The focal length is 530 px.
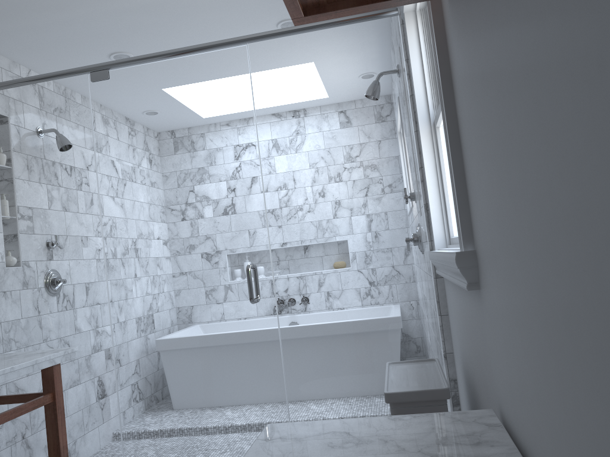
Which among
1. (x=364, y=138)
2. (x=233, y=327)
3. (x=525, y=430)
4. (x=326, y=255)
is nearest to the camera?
(x=525, y=430)

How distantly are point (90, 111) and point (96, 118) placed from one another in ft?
0.40

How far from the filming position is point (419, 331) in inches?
250

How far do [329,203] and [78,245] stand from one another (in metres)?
3.03

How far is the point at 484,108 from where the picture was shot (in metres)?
0.95

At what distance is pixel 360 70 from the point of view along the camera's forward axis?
714cm

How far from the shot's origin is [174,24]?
296 centimetres

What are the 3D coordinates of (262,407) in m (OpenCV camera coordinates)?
(-0.41, 1.74, 5.11)

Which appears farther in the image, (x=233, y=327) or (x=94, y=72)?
(x=233, y=327)

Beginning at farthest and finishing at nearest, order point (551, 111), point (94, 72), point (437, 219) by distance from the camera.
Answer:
point (94, 72)
point (437, 219)
point (551, 111)

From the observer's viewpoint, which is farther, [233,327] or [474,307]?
[233,327]

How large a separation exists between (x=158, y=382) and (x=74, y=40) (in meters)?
3.95

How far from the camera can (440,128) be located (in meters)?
3.33

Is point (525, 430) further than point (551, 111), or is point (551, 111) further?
point (525, 430)

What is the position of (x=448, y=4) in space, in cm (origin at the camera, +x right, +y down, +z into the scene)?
(33, -51, 120)

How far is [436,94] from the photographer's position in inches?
86.8

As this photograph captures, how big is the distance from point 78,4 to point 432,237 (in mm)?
2067

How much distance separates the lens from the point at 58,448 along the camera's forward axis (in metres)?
2.31

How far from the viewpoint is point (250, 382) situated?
5.28m

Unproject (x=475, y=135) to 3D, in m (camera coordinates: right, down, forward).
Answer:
(0.35, -0.19, 1.08)

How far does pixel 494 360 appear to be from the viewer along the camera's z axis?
120cm

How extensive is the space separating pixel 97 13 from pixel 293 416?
12.0 ft

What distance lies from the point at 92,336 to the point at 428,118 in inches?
173
